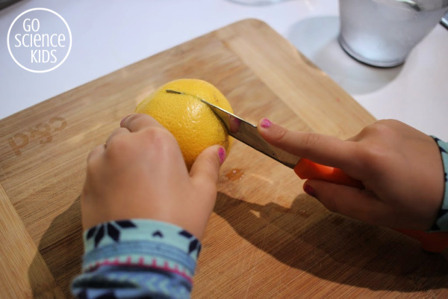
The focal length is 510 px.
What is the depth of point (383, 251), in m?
0.352
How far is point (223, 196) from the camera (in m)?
0.370
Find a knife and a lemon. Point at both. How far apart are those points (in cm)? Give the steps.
Knife: at (276, 152), depth ≈ 34.5 cm
Lemon: at (190, 115), depth ≈ 33.0 cm
Gap across the image ≈ 6.3 cm
Depth gap = 34.5 − 33.0 = 1.5 cm
Straight-line distance = √(gap across the image² + depth gap²) = √(6.3² + 1.5²) = 6.5 cm
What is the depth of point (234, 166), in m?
0.384
